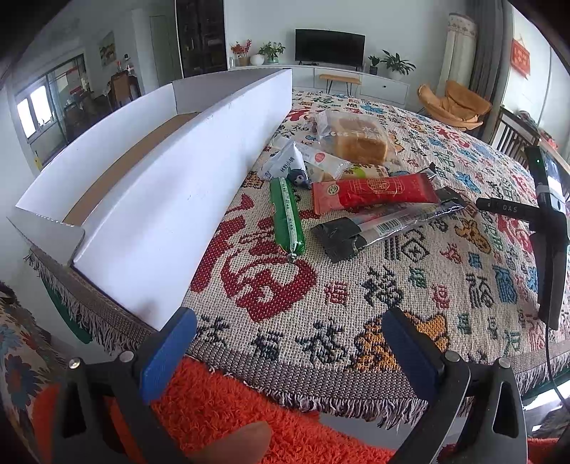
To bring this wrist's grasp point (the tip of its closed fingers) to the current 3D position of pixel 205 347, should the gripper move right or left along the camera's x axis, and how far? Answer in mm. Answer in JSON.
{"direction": "left", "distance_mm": 58}

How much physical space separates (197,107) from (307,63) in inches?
105.55

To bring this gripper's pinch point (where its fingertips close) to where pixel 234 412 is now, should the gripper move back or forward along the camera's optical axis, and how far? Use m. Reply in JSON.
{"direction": "back", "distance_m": 0.040}

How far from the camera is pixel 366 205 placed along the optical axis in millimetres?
205

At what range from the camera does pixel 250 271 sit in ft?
0.57

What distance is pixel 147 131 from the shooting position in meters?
0.37

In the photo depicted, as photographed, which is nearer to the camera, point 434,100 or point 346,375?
point 346,375

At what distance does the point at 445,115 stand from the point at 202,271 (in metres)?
2.11

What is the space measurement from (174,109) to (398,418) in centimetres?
68.4

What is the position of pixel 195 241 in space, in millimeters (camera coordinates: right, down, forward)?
(-75, -3, 165)

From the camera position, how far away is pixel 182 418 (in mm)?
82

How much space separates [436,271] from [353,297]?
9.0 centimetres

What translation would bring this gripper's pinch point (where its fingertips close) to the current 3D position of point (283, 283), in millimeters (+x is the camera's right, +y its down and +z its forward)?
(-4, -5, 37)

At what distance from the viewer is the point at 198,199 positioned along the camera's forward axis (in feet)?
0.52

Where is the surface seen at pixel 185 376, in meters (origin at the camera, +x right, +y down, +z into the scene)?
(-0.062, 0.079, 0.105)

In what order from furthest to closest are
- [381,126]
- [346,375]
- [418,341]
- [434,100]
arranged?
[434,100]
[381,126]
[346,375]
[418,341]

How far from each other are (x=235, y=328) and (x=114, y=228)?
4.06 inches

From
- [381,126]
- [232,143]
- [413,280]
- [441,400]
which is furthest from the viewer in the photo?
[381,126]

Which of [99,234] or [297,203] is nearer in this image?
[99,234]

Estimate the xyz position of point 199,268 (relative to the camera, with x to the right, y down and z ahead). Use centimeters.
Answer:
(-7.5, 2.0, 17.5)

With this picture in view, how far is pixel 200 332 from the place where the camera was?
0.14m

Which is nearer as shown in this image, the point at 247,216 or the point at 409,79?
the point at 247,216

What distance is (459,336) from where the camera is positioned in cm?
12.9

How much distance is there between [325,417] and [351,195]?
19.0 centimetres

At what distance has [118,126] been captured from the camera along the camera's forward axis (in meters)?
0.28

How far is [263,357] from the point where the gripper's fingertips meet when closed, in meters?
0.04

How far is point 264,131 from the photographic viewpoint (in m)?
0.29
